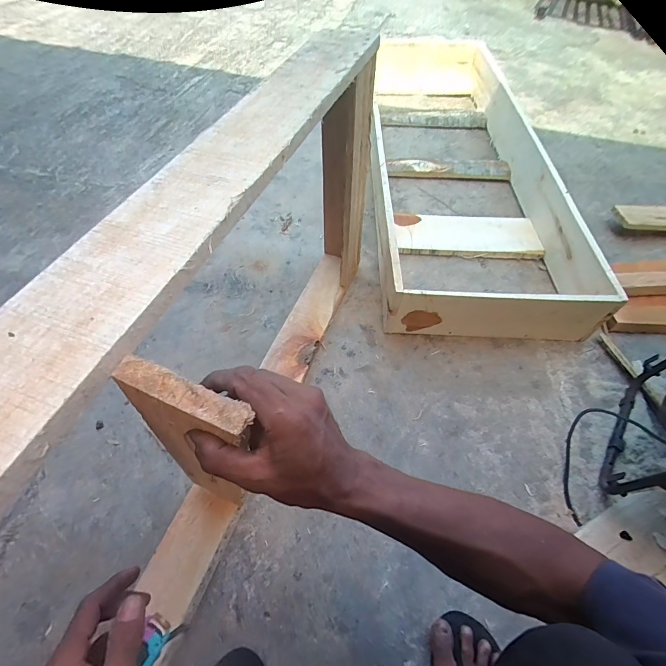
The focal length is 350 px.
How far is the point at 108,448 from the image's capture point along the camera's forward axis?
26.61 inches

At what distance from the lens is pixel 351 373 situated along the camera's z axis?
2.561 ft

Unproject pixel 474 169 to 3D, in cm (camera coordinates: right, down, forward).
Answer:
(45.9, -53.1, 114.9)

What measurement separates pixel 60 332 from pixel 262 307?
0.63 meters

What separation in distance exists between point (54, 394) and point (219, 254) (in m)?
0.81

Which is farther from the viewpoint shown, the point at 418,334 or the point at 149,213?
the point at 418,334

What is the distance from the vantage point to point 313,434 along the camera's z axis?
0.25 meters

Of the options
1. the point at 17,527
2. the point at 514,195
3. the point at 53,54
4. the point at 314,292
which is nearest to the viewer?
the point at 17,527

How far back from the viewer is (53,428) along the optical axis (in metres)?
0.21

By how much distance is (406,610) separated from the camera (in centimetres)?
54.9

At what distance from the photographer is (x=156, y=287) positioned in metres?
0.26

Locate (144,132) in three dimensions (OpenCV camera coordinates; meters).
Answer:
(-0.669, -0.712, 1.255)

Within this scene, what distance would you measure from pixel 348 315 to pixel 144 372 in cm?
64.7

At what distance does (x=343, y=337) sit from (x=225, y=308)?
29.9 centimetres

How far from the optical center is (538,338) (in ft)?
2.72

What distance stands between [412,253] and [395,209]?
0.557 ft

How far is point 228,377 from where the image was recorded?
0.830ft

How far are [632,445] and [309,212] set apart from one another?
94.6 centimetres

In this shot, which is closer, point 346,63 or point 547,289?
point 346,63

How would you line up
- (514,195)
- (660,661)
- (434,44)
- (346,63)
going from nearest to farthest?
(660,661), (346,63), (514,195), (434,44)

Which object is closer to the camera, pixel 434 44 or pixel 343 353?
pixel 343 353

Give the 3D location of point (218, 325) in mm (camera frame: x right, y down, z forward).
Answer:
(-271, -18, 837)

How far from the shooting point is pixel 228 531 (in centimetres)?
58.6
